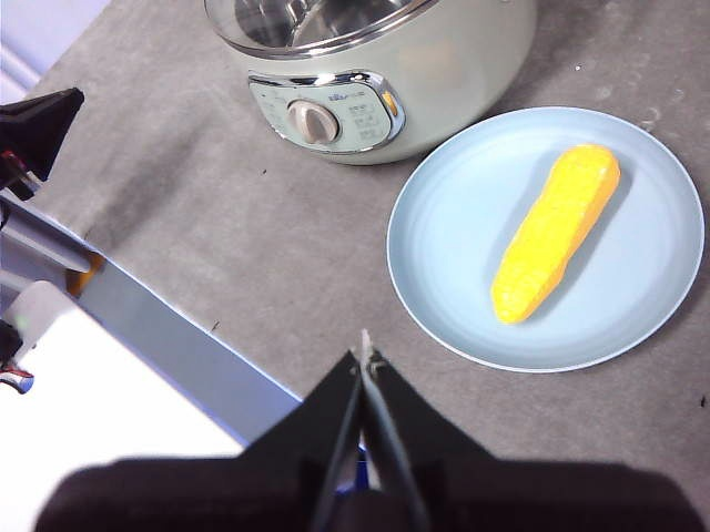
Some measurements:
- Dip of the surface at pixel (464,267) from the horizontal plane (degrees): 2
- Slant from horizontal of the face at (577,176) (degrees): 7
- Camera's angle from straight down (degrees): 34
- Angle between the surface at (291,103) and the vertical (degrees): 17
